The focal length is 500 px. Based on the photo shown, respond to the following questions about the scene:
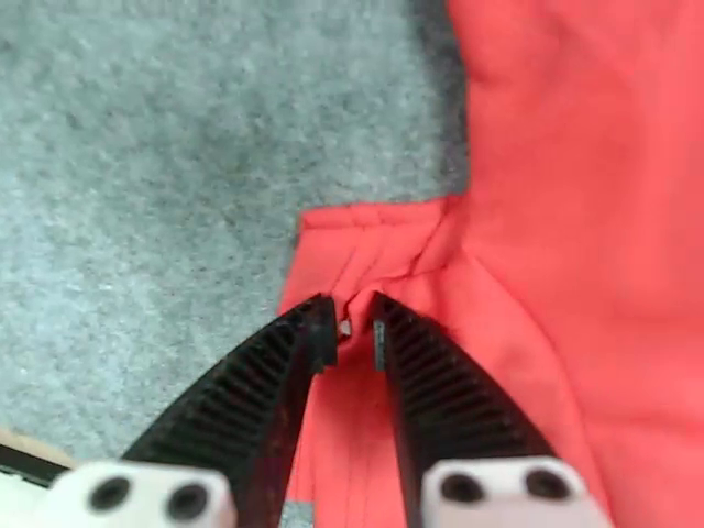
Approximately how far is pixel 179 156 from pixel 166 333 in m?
0.054

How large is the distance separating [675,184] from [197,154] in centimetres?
9.5

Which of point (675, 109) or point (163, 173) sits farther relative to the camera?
point (163, 173)

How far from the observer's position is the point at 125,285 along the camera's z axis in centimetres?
13.0

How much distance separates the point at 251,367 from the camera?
10.3 centimetres

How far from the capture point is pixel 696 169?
0.301 ft

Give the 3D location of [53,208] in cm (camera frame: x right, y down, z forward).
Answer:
(-7.0, -1.2, 12.0)

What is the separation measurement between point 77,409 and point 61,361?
2.2cm

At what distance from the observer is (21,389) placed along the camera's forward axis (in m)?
0.160

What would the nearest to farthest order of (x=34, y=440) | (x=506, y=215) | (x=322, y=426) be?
(x=506, y=215) < (x=322, y=426) < (x=34, y=440)

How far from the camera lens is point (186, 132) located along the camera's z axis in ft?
0.345

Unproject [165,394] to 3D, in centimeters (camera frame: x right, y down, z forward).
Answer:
(-5.5, 4.2, 15.3)

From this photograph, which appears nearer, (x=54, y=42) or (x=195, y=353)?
(x=54, y=42)

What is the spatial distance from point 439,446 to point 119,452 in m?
0.135

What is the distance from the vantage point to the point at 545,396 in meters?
0.120

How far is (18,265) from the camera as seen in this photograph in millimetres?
131

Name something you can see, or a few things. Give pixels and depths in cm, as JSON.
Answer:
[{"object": "red shirt", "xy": [572, 220], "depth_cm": 10.1}]

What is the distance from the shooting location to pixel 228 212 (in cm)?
11.4
